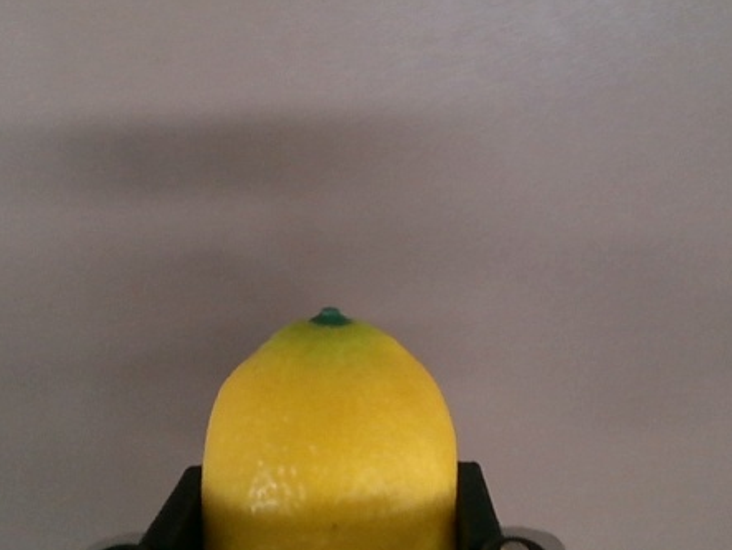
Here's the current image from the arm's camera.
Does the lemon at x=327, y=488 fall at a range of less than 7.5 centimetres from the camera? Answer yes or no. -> No
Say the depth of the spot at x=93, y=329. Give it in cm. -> Approximately 28.7 centimetres
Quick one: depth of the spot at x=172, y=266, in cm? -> Approximately 27.7 centimetres
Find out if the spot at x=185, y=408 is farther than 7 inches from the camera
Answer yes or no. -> Yes
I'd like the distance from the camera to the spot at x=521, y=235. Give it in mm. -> Approximately 269 millimetres
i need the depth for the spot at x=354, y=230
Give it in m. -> Approximately 0.270 metres
